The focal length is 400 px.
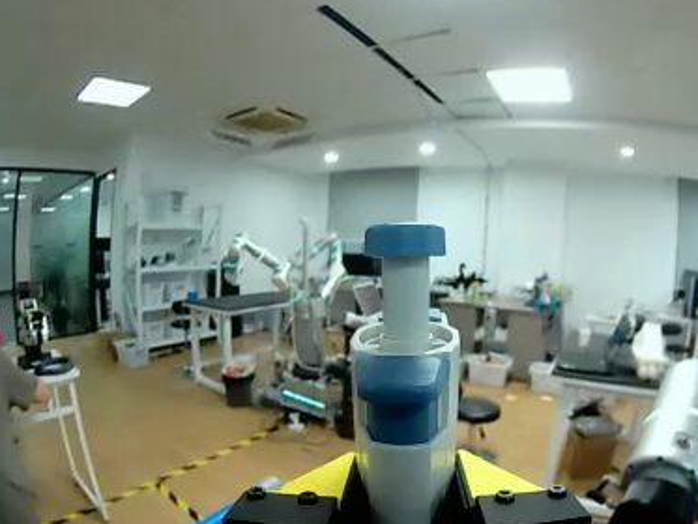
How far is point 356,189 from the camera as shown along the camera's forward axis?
6261 millimetres

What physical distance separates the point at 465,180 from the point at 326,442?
13.584 feet

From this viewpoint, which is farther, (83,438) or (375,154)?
(375,154)

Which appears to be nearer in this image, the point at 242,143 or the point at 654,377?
the point at 654,377

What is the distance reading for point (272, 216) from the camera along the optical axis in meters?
5.761

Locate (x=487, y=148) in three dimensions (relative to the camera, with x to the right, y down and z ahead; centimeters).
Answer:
(157.1, -135.8, 432.6)

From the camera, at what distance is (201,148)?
476.5 cm

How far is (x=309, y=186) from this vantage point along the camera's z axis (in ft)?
20.837

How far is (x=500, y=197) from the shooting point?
5.099 m

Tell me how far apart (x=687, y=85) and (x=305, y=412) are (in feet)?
12.066

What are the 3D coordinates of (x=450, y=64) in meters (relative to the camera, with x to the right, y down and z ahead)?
(0.682, -1.465, 2.591)

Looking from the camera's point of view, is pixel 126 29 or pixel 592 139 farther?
pixel 592 139

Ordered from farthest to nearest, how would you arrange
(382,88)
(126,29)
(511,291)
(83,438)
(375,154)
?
(375,154) > (511,291) > (382,88) > (126,29) > (83,438)

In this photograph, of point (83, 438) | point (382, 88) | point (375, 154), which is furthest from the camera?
point (375, 154)

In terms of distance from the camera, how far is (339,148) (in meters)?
4.918

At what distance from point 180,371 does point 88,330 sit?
2.467 metres

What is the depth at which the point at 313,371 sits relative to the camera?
9.185ft

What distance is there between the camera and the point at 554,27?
5.928 feet

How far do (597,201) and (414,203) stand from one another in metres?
2.592

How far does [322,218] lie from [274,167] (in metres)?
1.277

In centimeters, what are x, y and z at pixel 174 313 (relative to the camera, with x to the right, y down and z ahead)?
(-164.6, 43.8, 346.9)

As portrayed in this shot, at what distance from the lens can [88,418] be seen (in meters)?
2.361

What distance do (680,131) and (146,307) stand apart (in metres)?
5.637
